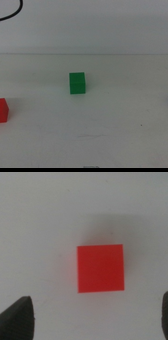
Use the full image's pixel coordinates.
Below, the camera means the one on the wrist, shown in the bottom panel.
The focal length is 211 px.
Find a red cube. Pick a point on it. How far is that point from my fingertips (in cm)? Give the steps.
Where the fingertips would meet: pixel (101, 307), depth: about 11.9 cm
Red cube: pixel (101, 268), depth: about 22.7 cm
Forward = object depth - fingertip depth = 22.7 - 11.9 = 10.8 cm
Right of the fingertips: about 0.3 cm
Down from the fingertips: about -1.6 cm
Straight-line distance = sqrt(forward^2 + right^2 + down^2) = sqrt(10.8^2 + 0.3^2 + (-1.6)^2) = 10.9 cm
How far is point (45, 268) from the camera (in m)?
0.27
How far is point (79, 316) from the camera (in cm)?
27.2
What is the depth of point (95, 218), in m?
0.28
